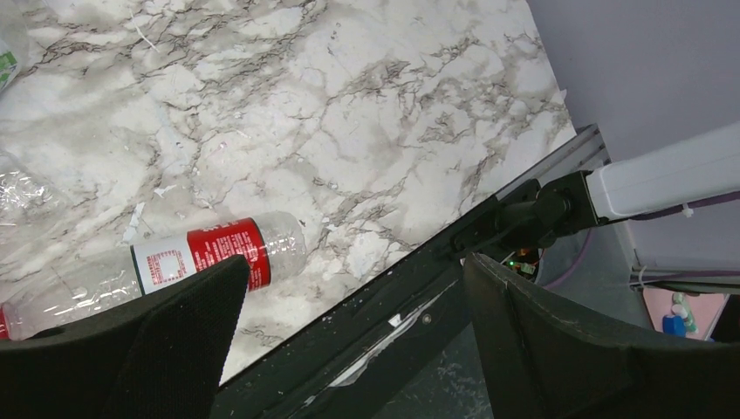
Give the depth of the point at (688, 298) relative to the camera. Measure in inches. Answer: 30.9 inches
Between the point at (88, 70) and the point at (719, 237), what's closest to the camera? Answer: the point at (88, 70)
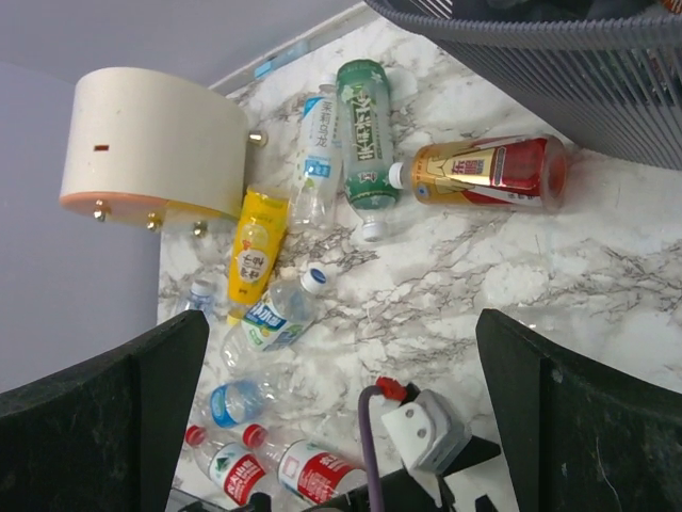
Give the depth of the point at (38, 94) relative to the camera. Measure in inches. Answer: 33.6 inches
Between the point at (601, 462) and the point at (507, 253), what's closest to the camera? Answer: the point at (601, 462)
